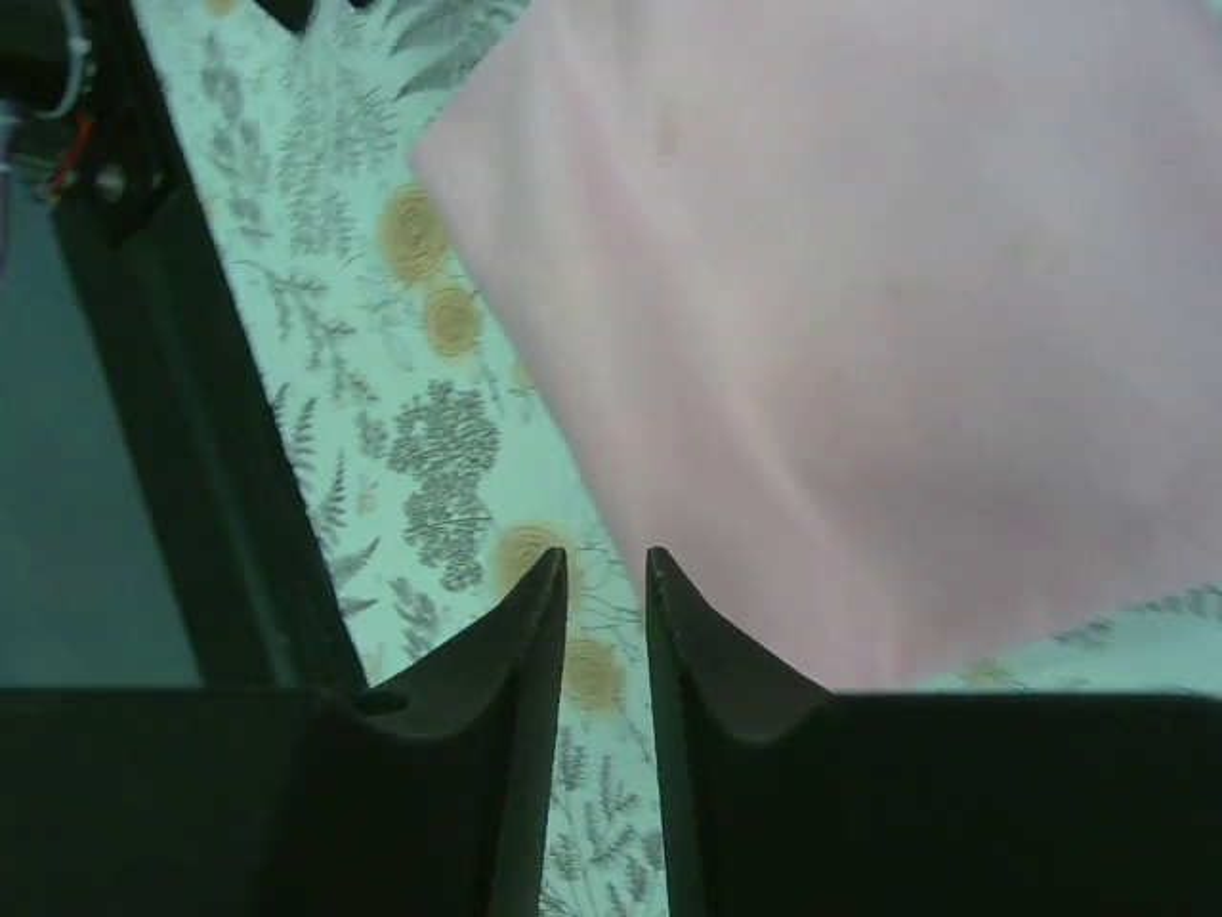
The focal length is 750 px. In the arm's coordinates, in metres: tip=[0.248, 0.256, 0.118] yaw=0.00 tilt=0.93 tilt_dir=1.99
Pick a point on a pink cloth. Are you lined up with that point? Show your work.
Pink cloth: at (850, 281)
Spot straight below the gripper: (741, 519)
Offset right in the picture ≈ 0.030 m
Offset up in the picture ≈ 0.067 m
Picture right, in the arm's axes = (cos(yaw), sin(yaw)) = (cos(0.00), sin(0.00)) = (1.000, 0.000)
Picture up, in the arm's axes = (-sin(yaw), cos(yaw)) = (0.000, 1.000)
Move = offset right × picture right + offset up × picture up = 0.030 × (1.000, 0.000) + 0.067 × (0.000, 1.000) = (0.030, 0.067) m
New position = tip + move = (0.248, 0.256) + (0.030, 0.067) = (0.278, 0.323) m
Distance to move = √(0.030² + 0.067²) = 0.073 m
Lined up (within 0.02 m)? 0.073 ≥ 0.02, so no
